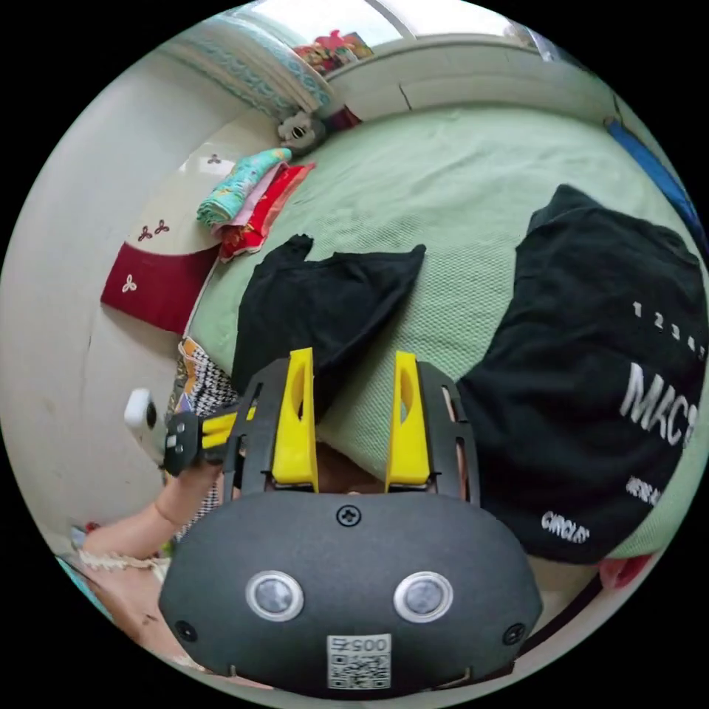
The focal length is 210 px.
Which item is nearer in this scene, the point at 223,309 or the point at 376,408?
the point at 376,408

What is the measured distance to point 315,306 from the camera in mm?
442

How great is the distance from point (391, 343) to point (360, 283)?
15.1cm

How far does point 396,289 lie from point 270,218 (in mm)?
863

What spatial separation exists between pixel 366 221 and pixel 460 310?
0.34 m

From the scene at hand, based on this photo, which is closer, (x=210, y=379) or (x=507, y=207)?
(x=507, y=207)

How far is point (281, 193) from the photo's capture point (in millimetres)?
803

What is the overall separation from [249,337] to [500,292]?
61.3 centimetres

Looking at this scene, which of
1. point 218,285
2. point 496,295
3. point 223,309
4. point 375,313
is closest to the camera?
point 496,295

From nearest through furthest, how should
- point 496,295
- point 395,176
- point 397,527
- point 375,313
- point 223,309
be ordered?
point 397,527 < point 496,295 < point 375,313 < point 395,176 < point 223,309

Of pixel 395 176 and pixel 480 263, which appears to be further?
pixel 395 176

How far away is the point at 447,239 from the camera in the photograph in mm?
320

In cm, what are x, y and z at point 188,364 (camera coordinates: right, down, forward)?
(-79.1, 2.6, 77.7)

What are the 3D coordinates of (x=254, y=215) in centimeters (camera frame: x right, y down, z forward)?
(-49.1, -68.1, 77.0)

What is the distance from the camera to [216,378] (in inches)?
31.07

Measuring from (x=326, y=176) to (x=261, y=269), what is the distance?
0.56 meters

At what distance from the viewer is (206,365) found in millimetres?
758

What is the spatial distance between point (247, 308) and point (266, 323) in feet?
0.45

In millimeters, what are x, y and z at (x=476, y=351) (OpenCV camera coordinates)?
(162, -11, 254)

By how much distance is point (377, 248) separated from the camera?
40.1 centimetres

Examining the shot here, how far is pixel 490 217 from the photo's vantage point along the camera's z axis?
0.28 m

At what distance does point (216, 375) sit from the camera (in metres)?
0.79

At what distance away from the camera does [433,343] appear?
11.59 inches
